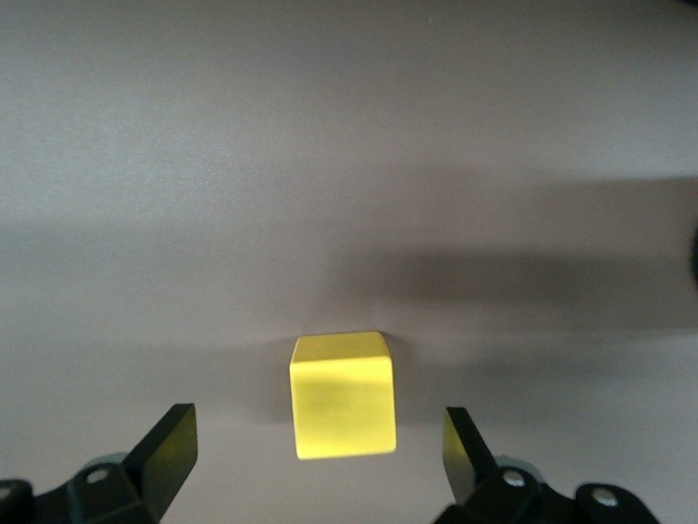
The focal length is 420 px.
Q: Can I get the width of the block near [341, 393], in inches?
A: Approx. 2.0 inches
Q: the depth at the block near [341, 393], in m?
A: Approx. 0.207 metres
